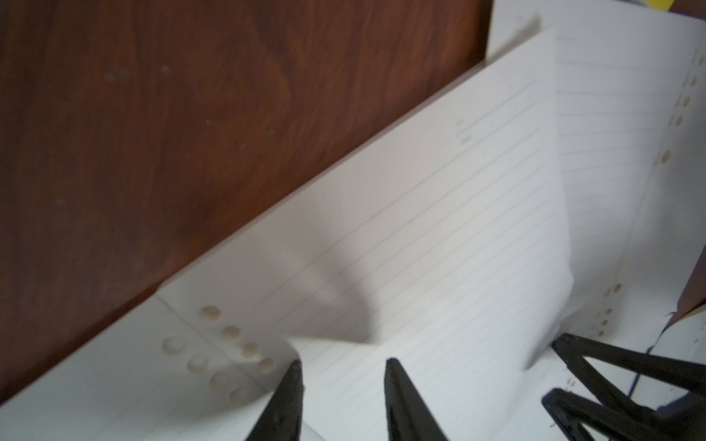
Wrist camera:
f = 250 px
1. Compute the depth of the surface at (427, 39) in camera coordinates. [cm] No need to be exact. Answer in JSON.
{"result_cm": 8}
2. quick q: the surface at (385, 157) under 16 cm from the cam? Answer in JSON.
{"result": true}
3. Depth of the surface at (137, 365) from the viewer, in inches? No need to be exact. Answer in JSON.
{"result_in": 3}
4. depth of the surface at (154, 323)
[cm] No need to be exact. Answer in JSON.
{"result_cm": 7}
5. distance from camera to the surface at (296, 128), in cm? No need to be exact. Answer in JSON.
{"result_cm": 7}
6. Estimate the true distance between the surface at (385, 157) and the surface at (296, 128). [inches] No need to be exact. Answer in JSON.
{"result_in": 1}
